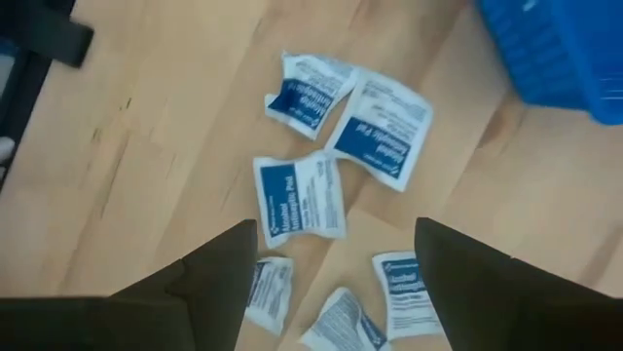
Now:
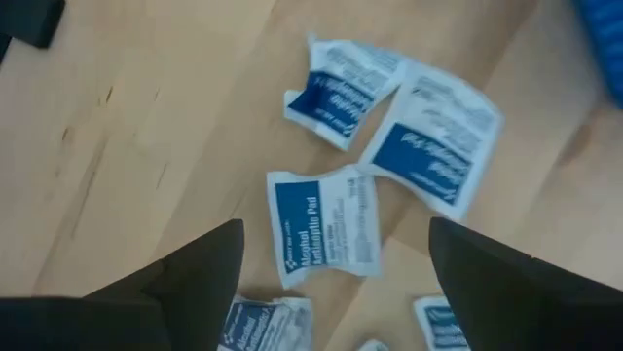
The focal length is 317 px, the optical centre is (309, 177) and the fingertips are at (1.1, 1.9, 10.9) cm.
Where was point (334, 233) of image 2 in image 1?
[308, 205]
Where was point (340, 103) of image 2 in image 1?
[307, 103]
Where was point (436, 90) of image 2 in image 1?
[380, 90]
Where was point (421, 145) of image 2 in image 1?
[370, 133]
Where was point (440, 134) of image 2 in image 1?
[384, 123]
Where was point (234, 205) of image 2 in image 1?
[229, 184]
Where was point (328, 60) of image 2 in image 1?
[297, 70]
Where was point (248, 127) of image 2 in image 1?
[238, 123]
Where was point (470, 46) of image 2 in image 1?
[409, 54]
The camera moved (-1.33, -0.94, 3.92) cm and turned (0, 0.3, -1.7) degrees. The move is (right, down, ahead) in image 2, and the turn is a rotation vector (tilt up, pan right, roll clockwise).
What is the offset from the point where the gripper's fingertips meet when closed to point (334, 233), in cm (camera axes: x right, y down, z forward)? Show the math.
Match in image 1: (308, 205)
Lens distortion: small
Without the rotation = (308, 205) rotated by (0, -0.3, 1.7) degrees = (306, 205)
Shift in x = 306 - 334 = -28 px
Pixels from centre = 306 - 309 = -3 px
Depth = (focal length * move right - pixels from centre * move ahead) / shift = (317 * (-1.33) - (-3) * 3.92) / (-28) = (-421.61 - (-11.76)) / (-28) = -409.85 / (-28) = 14.6 cm
Right of the camera = (x - centre x) * depth / focal length = (334 - 309) * 14.6 / 317 = 1.2 cm
Down from the camera = (y - centre y) * depth / focal length = (233 - 177) * 14.6 / 317 = 2.6 cm
From the fingertips = (right, down, depth) - fingertips = (1.2, 2.6, 14.6) - (1.1, 1.9, 10.9) = (0.1, 0.7, 3.7) cm
Between the fingers? no
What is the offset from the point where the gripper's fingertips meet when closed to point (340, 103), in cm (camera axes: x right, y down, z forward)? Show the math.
Match in image 1: (307, 103)
Lens distortion: small
Without the rotation = (307, 103) rotated by (0, -0.3, 1.7) degrees = (308, 103)
Shift in x = 308 - 340 = -32 px
Pixels from centre = 308 - 309 = -1 px
Depth = (focal length * move right - pixels from centre * move ahead) / shift = (317 * (-1.33) - (-1) * 3.92) / (-32) = (-421.61 - (-3.92)) / (-32) = -417.69 / (-32) = 13.1 cm
Right of the camera = (x - centre x) * depth / focal length = (340 - 309) * 13.1 / 317 = 1.3 cm
Down from the camera = (y - centre y) * depth / focal length = (103 - 177) * 13.1 / 317 = -3.1 cm
From the fingertips = (right, down, depth) - fingertips = (1.3, -3.1, 13.1) - (1.1, 1.9, 10.9) = (0.2, -5.0, 2.2) cm
Between the fingers? no
